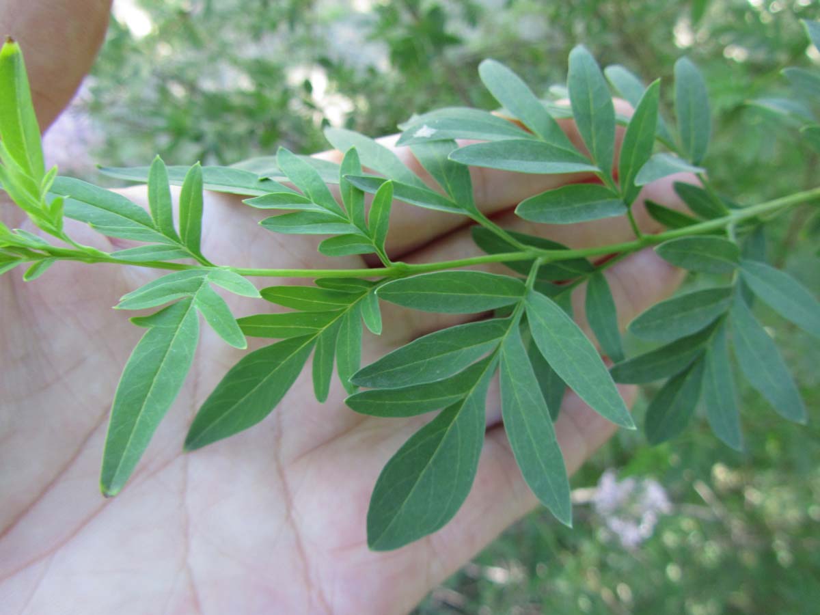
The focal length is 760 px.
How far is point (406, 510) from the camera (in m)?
0.16
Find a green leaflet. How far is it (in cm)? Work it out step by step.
Pixel: (147, 389)
Edge pixels: (103, 493), (187, 298)
Apparent size = sqrt((187 - 103)^2 + (493 - 298)^2) = 212 px
Actual size: about 3.9 cm
Depth = focal length * actual size / apparent size = 760 * 3.9 / 212 = 14.0 cm
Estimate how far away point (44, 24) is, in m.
0.19
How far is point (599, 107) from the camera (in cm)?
18.1
